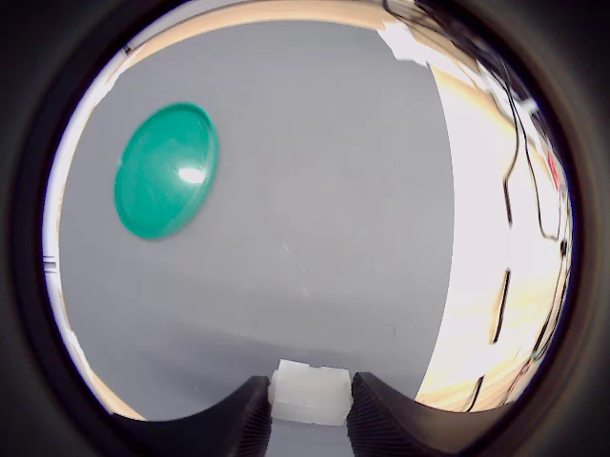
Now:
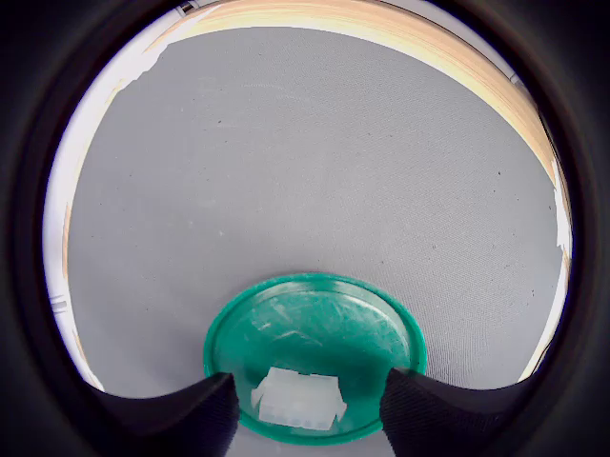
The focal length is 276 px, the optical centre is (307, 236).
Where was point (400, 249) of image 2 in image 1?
[199, 93]
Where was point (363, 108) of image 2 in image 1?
[192, 60]
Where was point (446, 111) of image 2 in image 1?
[235, 41]
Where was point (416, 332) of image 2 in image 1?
[205, 116]
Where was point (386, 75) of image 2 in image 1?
[207, 44]
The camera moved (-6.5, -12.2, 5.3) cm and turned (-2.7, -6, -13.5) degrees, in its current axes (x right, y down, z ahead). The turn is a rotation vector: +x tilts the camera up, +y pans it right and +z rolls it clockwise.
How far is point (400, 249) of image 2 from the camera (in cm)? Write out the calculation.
Same point in image 1: (199, 93)
Lens distortion: too large to triangulate
Depth ~ 8.8 cm
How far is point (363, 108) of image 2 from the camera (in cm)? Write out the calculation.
Same point in image 1: (192, 60)
Lens distortion: too large to triangulate
Depth ~ 9.1 cm
